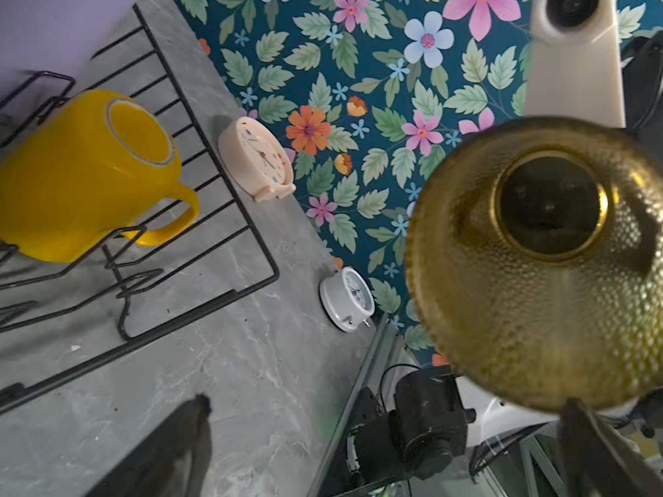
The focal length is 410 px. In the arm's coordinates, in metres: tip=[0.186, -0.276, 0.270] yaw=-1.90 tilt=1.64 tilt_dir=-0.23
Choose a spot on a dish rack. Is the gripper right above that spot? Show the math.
Dish rack: at (2, 303)
Spot straight below the gripper: below the picture
Error right in the picture ~ -0.089 m
Error up in the picture ~ 0.163 m
Picture right, in the arm's axes = (cos(yaw), sin(yaw)) = (cos(-1.90), sin(-1.90)) = (-0.323, -0.946)
Picture up, in the arm's axes = (-sin(yaw), cos(yaw)) = (0.946, -0.323)
Move = error right * picture right + error up * picture up = -0.089 * (-0.323, -0.946) + 0.163 * (0.946, -0.323) = (0.183, 0.032) m
Goal = tip + move = (0.186, -0.276) + (0.183, 0.032) = (0.369, -0.244) m
Length of the move = sqrt(0.183**2 + 0.032**2) = 0.186 m
Lined up (within 0.02 m)? 0.186 >= 0.02, so no
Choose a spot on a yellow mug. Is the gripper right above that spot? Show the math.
Yellow mug: at (79, 184)
Spot straight below the gripper: below the picture
Error right in the picture ~ -0.111 m
Error up in the picture ~ 0.169 m
Picture right, in the arm's axes = (cos(yaw), sin(yaw)) = (cos(-1.90), sin(-1.90)) = (-0.323, -0.946)
Picture up, in the arm's axes = (-sin(yaw), cos(yaw)) = (0.946, -0.323)
Move = error right * picture right + error up * picture up = -0.111 * (-0.323, -0.946) + 0.169 * (0.946, -0.323) = (0.196, 0.050) m
Goal = tip + move = (0.186, -0.276) + (0.196, 0.050) = (0.382, -0.226) m
Length of the move = sqrt(0.196**2 + 0.050**2) = 0.202 m
Lined up (within 0.02 m)? 0.202 >= 0.02, so no
